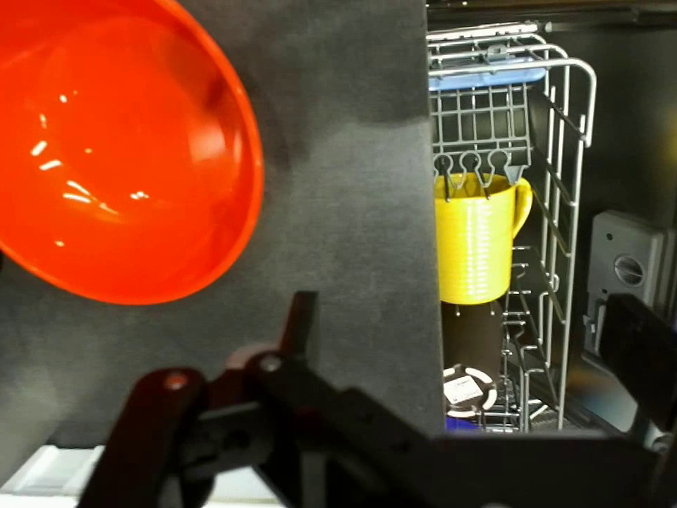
**Question:** What's the z-distance of pixel (497, 333) from the camera? (Unit: meters)
**Answer:** 0.50

**Question:** camera to the counter seen at (352, 212) distance pls
(Unit: meters)
**Answer:** 0.25

**Question:** What's the depth to pixel (397, 95)? (Unit: meters)
**Answer:** 0.22

**Question:** Assess if pixel (205, 349) is at a larger distance from the camera than pixel (49, 123). (yes/no)
**Answer:** yes

